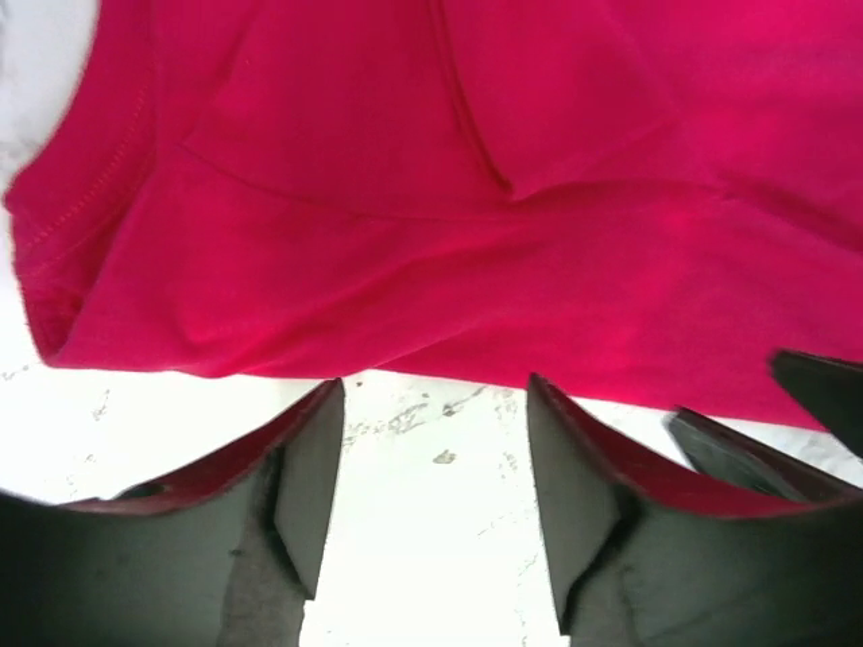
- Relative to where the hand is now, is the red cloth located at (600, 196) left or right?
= right
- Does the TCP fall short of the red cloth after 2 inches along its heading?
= yes
